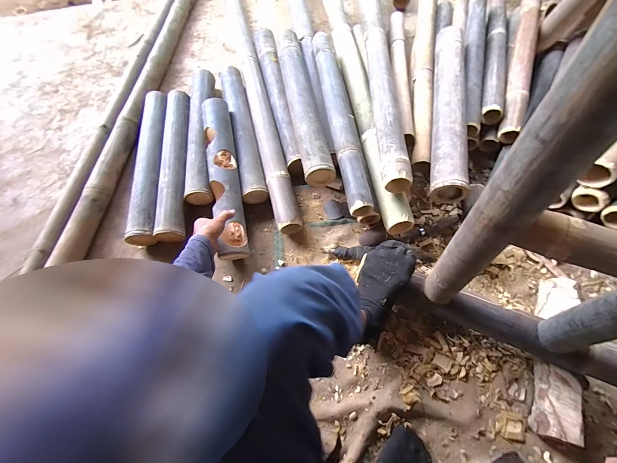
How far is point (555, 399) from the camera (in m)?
0.538
